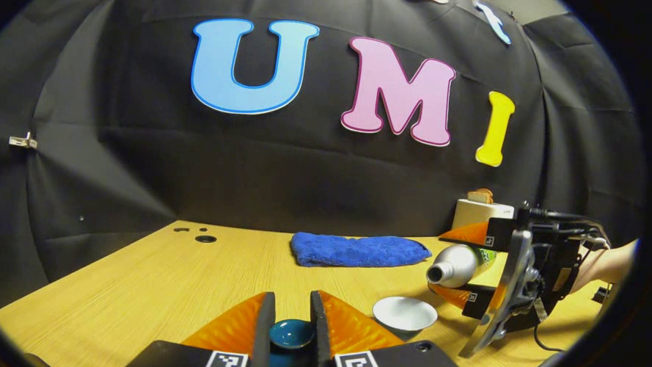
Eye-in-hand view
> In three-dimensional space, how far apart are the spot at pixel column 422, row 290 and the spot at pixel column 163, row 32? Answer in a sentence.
A straight line from the spot at pixel column 422, row 290 to the spot at pixel column 163, row 32 would be 0.938 m long.
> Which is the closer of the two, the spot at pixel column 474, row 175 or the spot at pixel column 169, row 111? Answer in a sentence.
Out of the spot at pixel column 474, row 175 and the spot at pixel column 169, row 111, closest to the camera is the spot at pixel column 169, row 111.
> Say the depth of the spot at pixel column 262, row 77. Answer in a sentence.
The depth at the spot at pixel column 262, row 77 is 0.512 m.
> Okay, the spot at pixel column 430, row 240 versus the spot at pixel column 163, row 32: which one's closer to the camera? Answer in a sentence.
In the depth comparison of the spot at pixel column 430, row 240 and the spot at pixel column 163, row 32, the closer one is the spot at pixel column 163, row 32.
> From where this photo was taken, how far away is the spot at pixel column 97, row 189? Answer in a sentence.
The camera is separated from the spot at pixel column 97, row 189 by 0.399 m.
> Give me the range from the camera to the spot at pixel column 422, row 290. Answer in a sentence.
The distance between the lens and the spot at pixel column 422, row 290 is 0.368 m.
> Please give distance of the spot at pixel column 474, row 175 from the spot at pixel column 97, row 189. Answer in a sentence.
The distance from the spot at pixel column 474, row 175 to the spot at pixel column 97, row 189 is 1.167 m.
